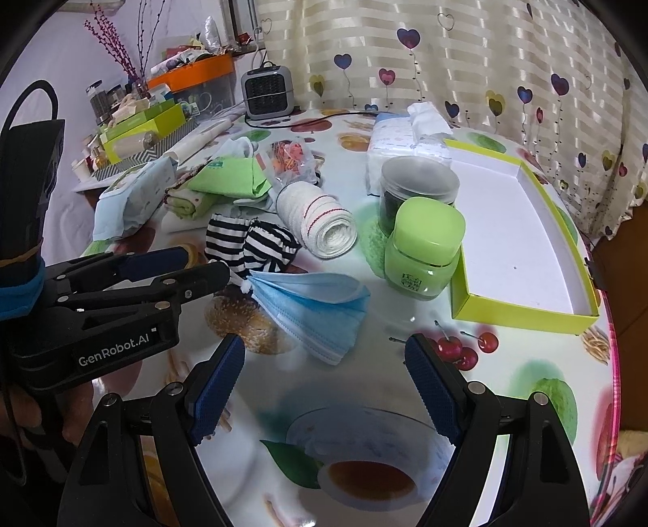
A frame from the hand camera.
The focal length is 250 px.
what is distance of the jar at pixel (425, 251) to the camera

14.3 centimeters

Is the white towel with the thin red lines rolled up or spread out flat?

The white towel is rolled up.

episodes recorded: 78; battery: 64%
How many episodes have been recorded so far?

So far, 78 episodes have been recorded.

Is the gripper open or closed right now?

It's open

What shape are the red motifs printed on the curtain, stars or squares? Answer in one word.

Hearts

